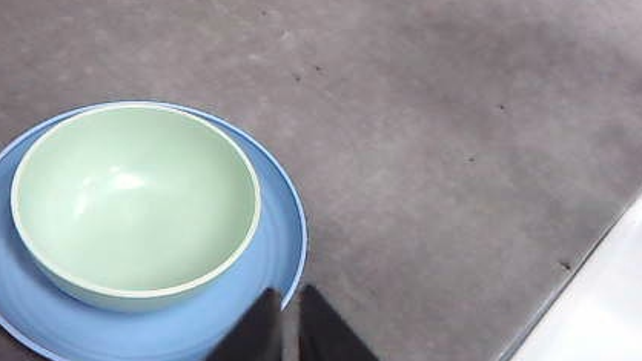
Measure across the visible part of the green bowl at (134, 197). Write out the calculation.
Real size ~ 14.0 cm
Edge pixels: (41, 265), (230, 138)
Size in the image = sqrt((230 - 41)**2 + (265 - 138)**2) = 228 px
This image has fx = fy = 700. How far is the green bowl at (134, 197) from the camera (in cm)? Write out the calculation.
Distance from the camera = focal length * real size / size in the image = 700 * 14.0 / 228 = 43.0 cm
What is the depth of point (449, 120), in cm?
58.5
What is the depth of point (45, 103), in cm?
50.4
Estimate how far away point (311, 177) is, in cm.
50.8
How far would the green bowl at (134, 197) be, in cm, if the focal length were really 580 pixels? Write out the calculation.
Distance from the camera = focal length * real size / size in the image = 580 * 14.0 / 228 = 35.6 cm
